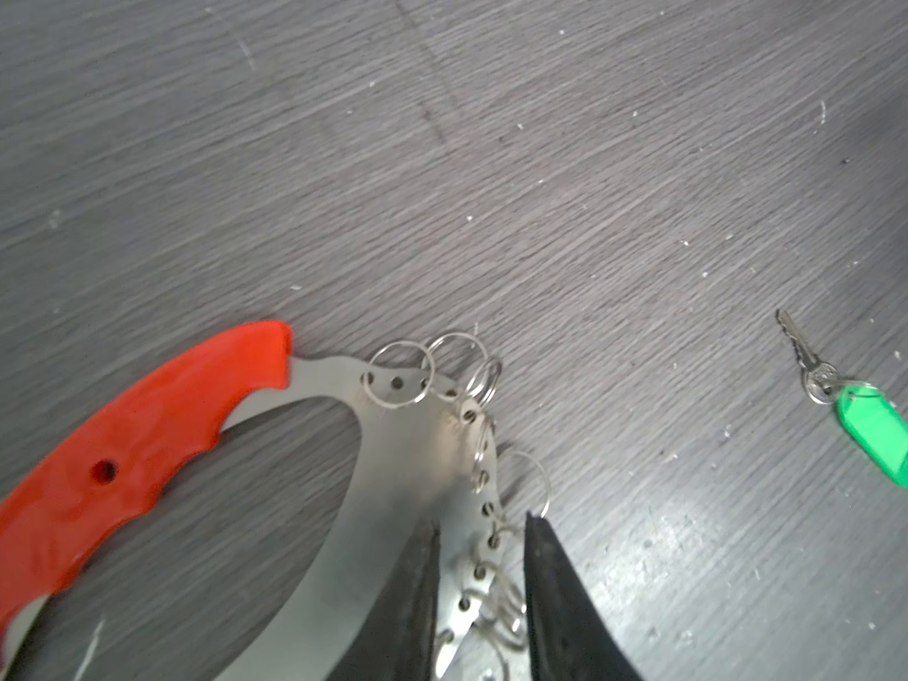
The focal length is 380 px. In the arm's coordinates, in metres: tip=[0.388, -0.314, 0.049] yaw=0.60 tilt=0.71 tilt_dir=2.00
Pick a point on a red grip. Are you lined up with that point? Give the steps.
Red grip: pixel (96, 483)
Spot straight below the gripper: (459, 514)
Gap right in the image ≈ -0.104 m
Gap up in the image ≈ 0.013 m
Image right, in the arm's axes = (cos(yaw), sin(yaw)) = (cos(0.60), sin(0.60)) = (0.825, 0.565)
Image up, in the arm's axes = (-sin(yaw), cos(yaw)) = (-0.565, 0.825)
Move = gap right × image right + gap up × image up = -0.104 × (0.825, 0.565) + 0.013 × (-0.565, 0.825) = (-0.093, -0.048) m
Target = tip + move = (0.388, -0.314) + (-0.093, -0.048) = (0.295, -0.362) m
Distance to move = √((-0.093)² + (-0.048)²) = 0.105 m
Lined up (within 0.02 m)? 0.105 ≥ 0.02, so no
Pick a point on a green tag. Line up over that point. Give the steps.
Green tag: pixel (871, 419)
Spot straight below the gripper: (459, 514)
Gap right in the image ≈ 0.171 m
Gap up in the image ≈ 0.028 m
Image right, in the arm's axes = (cos(yaw), sin(yaw)) = (cos(0.60), sin(0.60)) = (0.825, 0.565)
Image up, in the arm's axes = (-sin(yaw), cos(yaw)) = (-0.565, 0.825)
Move = gap right × image right + gap up × image up = 0.171 × (0.825, 0.565) + 0.028 × (-0.565, 0.825) = (0.125, 0.120) m
Target = tip + move = (0.388, -0.314) + (0.125, 0.120) = (0.513, -0.194) m
Distance to move = √(0.125² + 0.120²) = 0.173 m
Already lined up (within 0.02 m)? 0.173 ≥ 0.02, so no
